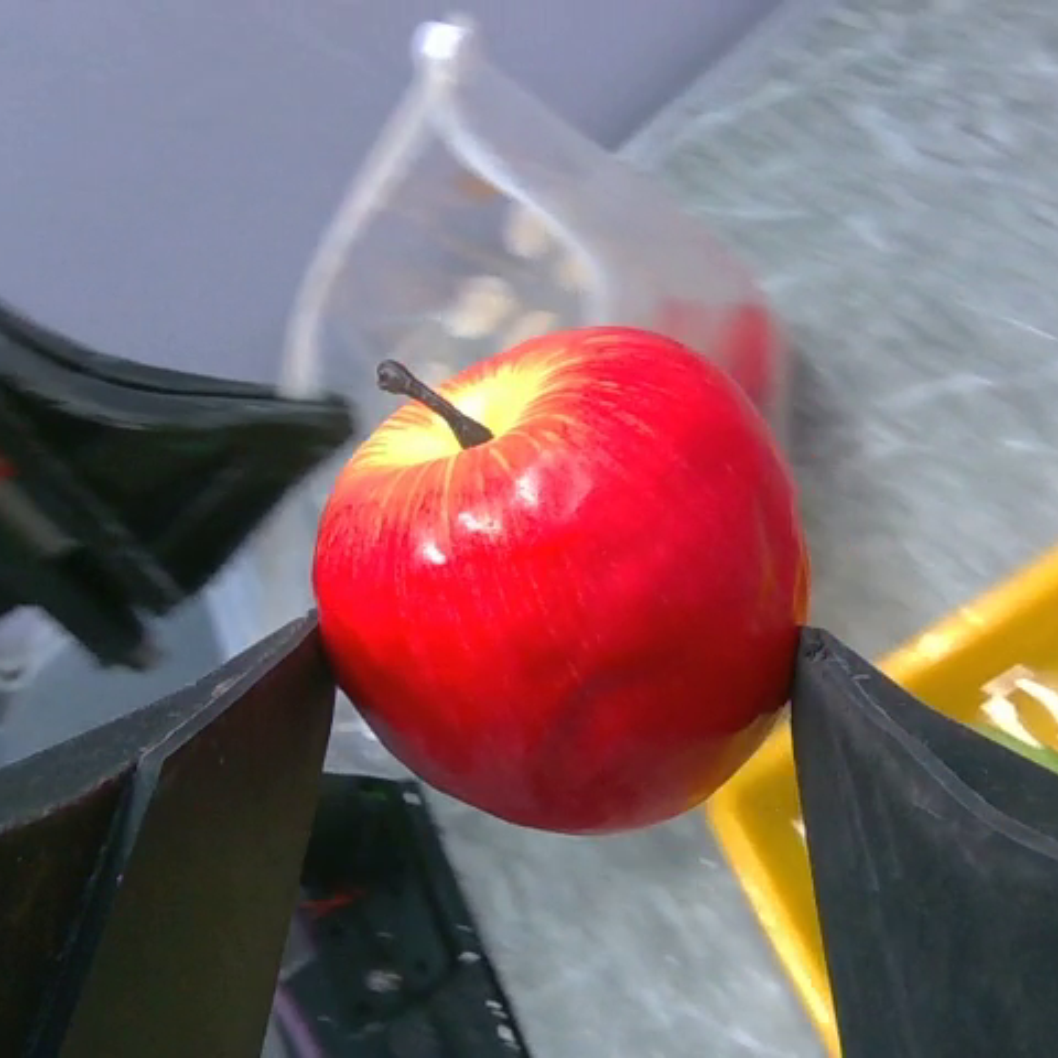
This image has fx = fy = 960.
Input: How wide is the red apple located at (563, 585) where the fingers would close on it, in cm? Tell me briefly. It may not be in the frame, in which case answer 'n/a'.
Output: Close to 7 centimeters.
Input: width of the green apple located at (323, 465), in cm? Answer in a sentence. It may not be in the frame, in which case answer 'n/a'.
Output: n/a
